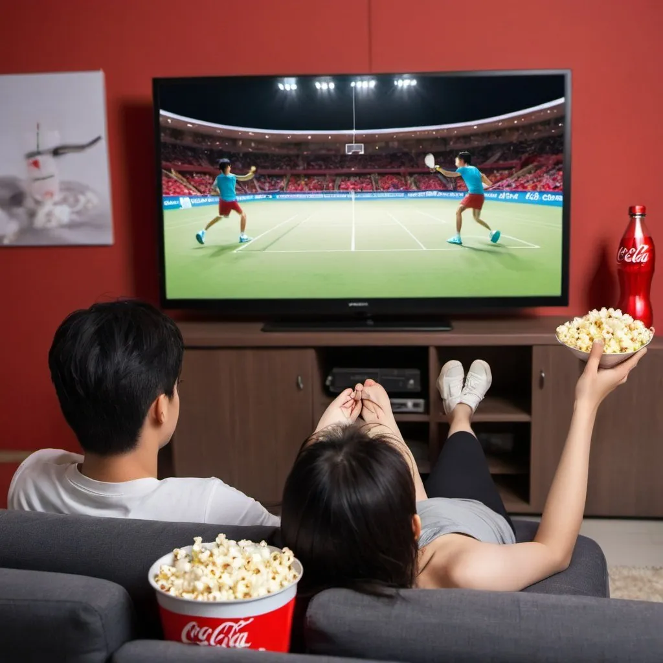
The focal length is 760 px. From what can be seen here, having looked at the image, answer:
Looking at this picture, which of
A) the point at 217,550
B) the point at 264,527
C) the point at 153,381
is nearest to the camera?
the point at 217,550

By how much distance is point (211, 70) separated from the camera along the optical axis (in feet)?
11.5

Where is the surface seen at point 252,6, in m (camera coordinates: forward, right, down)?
(3.46, -0.36, -1.47)

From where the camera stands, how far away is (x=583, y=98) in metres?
3.37

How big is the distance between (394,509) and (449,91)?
8.39ft

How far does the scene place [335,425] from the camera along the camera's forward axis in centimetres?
131

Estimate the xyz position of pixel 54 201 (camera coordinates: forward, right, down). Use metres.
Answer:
(3.64, -1.32, -0.62)

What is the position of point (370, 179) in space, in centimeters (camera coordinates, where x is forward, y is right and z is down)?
(333, 17, -66)

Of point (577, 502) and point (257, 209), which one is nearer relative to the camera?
point (577, 502)

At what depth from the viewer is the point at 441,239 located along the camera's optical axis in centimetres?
336

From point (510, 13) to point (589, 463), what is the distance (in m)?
1.97

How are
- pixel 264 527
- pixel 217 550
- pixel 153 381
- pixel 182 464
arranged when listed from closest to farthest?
pixel 217 550 < pixel 264 527 < pixel 153 381 < pixel 182 464

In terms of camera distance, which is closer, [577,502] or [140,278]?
[577,502]

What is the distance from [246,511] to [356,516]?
423 mm

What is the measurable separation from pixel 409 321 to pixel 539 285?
591mm

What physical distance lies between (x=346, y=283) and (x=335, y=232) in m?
0.23

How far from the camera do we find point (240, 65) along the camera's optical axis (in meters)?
3.49

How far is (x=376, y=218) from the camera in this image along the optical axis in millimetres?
3363

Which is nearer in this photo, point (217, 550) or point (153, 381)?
point (217, 550)

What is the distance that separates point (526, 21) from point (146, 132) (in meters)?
1.79

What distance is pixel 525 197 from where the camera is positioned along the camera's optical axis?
3.27 metres

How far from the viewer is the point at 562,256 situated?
3.29 m

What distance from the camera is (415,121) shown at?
327cm
